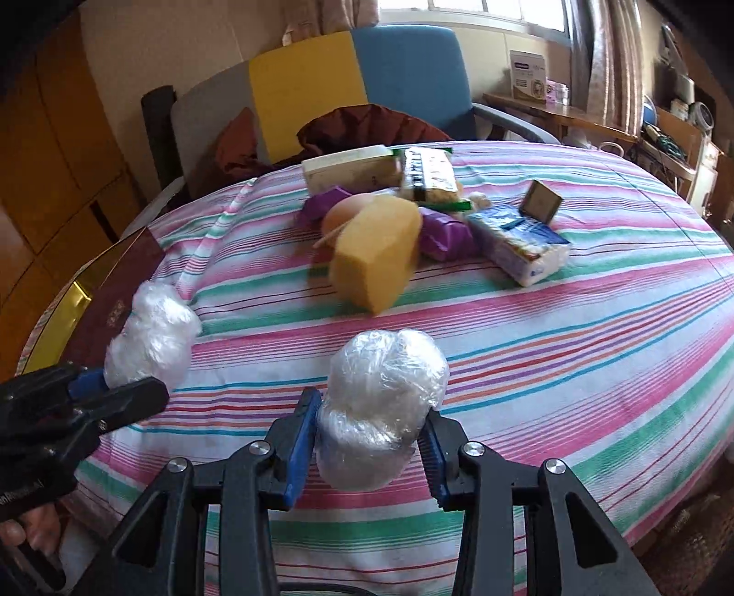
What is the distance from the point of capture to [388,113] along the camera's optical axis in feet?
1.632

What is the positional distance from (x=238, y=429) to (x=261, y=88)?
41.73 inches

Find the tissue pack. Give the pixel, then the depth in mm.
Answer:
(520, 247), 166 mm

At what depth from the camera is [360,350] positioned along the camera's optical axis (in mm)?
104

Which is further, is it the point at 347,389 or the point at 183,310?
the point at 183,310

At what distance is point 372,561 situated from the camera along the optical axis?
3.54 inches

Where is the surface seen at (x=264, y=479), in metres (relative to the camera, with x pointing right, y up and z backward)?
(-0.029, -0.046, -0.069)

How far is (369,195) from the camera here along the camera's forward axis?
0.211m

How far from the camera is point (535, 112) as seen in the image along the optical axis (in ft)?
2.062

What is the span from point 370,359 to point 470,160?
378 mm

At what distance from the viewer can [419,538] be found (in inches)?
3.71

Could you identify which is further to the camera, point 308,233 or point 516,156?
point 516,156

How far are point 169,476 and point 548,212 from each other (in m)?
0.273

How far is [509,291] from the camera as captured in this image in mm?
176

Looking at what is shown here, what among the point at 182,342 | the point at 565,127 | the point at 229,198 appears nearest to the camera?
the point at 182,342

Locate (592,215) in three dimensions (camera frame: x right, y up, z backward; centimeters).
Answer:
(26.0, 12.0, -22.6)

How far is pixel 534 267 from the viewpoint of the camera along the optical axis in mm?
160

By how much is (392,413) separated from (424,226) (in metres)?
0.130
